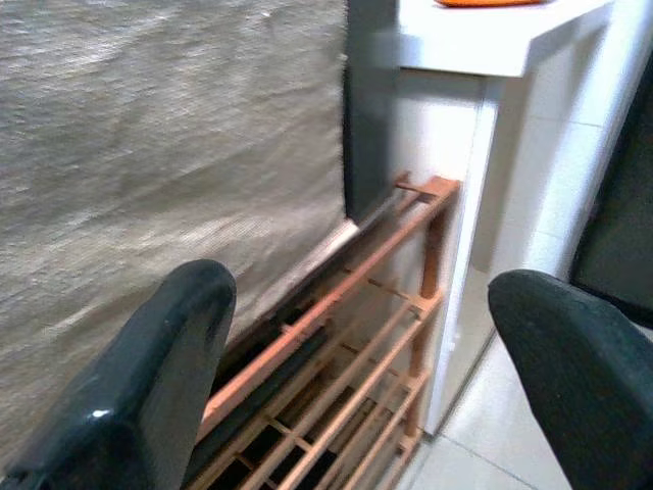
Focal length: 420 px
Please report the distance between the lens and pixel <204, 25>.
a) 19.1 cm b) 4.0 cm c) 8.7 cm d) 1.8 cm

a) 19.1 cm

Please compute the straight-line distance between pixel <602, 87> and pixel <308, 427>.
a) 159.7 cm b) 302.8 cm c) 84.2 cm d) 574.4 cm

c) 84.2 cm

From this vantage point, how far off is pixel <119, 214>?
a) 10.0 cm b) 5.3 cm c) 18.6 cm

c) 18.6 cm

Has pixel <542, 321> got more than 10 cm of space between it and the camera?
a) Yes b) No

b) No

